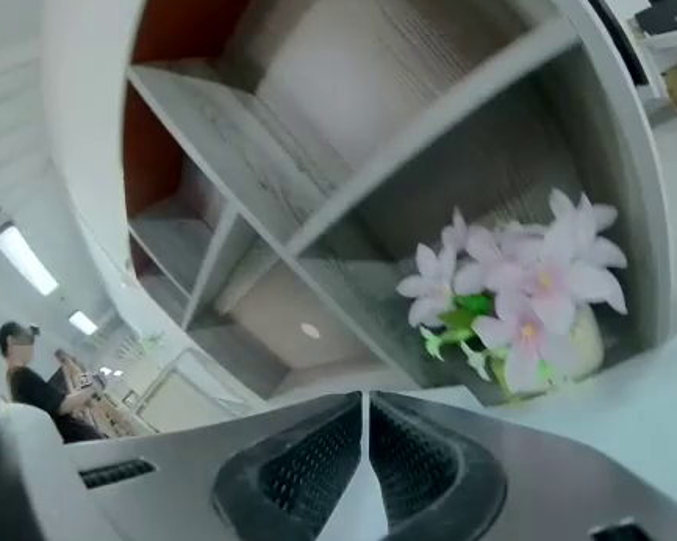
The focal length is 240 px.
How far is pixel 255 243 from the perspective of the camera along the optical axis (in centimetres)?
42.4

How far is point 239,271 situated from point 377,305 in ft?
1.172

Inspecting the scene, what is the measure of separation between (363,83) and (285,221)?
0.548ft

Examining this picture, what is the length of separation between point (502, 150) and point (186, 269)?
1.733 feet

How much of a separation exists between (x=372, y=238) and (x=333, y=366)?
1.344 feet

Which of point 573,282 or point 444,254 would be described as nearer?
point 573,282

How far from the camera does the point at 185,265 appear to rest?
435 millimetres

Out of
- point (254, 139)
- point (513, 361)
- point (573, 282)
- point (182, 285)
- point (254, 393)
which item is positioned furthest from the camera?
point (254, 393)

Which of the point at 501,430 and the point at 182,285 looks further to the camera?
the point at 182,285

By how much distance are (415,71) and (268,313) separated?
1.866 feet

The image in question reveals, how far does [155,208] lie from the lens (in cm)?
43.2

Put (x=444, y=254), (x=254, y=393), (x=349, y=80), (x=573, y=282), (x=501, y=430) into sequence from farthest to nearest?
1. (x=254, y=393)
2. (x=349, y=80)
3. (x=444, y=254)
4. (x=573, y=282)
5. (x=501, y=430)

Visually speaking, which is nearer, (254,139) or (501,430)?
(501,430)

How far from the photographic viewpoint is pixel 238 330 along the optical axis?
73.8 cm

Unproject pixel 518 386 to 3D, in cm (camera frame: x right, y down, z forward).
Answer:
(12.2, 8.1, 12.5)

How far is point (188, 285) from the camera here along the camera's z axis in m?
0.426

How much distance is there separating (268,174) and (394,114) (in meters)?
0.146

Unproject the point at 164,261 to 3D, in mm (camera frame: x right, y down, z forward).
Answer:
(-334, -19, 414)

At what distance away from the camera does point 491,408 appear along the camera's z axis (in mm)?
208

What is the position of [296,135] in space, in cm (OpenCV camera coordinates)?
(-5.6, -17.0, 27.9)

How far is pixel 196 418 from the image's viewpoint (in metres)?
1.013

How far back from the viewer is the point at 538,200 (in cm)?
18.3

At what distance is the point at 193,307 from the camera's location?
454 mm
